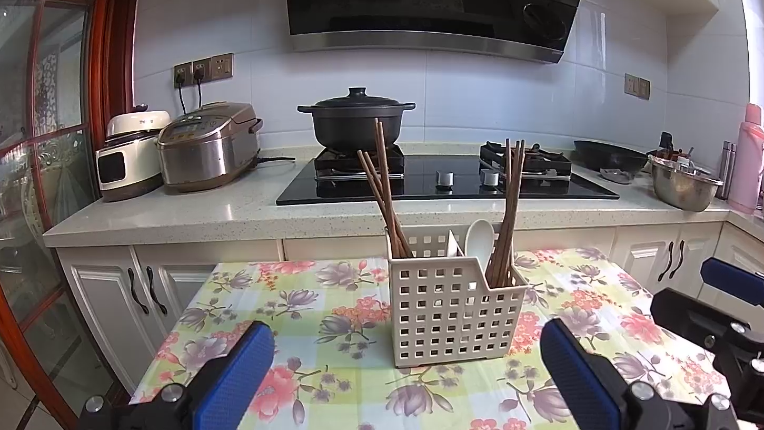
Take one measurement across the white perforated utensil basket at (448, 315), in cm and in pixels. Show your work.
Physical size ≈ 15.9 cm
Edge pixels: (454, 225), (462, 360)
Size in the image = √((462 - 454)² + (360 - 225)²) = 135 px
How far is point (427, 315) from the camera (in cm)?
32.7
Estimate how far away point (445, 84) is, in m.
1.037
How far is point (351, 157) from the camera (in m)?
0.759
